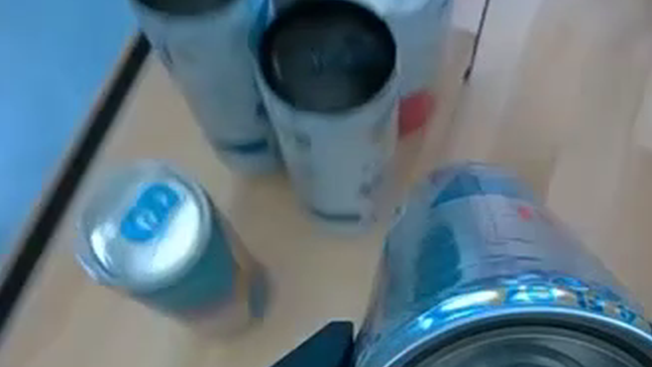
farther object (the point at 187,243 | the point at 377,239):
The point at 377,239.
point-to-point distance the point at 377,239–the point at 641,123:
22.7 cm.
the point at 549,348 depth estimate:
7.4 cm.
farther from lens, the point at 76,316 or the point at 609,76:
The point at 609,76.
